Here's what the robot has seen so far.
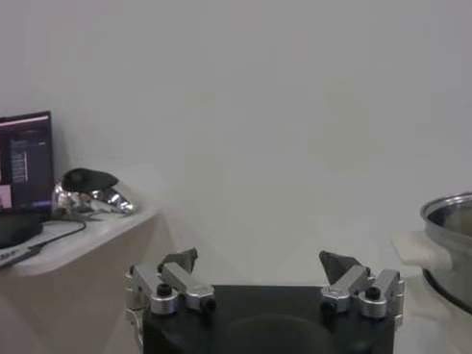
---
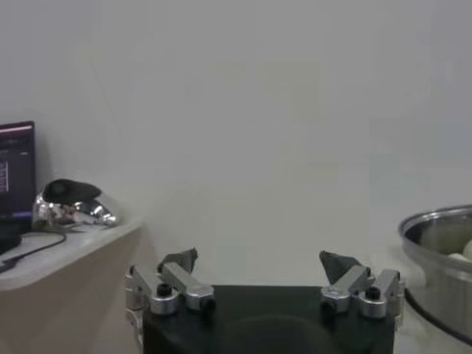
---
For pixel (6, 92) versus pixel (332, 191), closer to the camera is pixel (332, 191).
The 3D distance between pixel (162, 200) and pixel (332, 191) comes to forty centimetres.
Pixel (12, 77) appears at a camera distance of eighty-six centimetres.
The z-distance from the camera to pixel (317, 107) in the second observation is sixty-nine centimetres.
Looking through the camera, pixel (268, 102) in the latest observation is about seventy-one centimetres away.
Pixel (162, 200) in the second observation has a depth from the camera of seventy-seven centimetres.
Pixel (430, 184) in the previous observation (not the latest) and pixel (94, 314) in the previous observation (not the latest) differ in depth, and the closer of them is pixel (430, 184) in the previous observation (not the latest).
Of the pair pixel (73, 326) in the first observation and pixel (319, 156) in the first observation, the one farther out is pixel (73, 326) in the first observation.
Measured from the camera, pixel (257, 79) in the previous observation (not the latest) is seventy-one centimetres away.
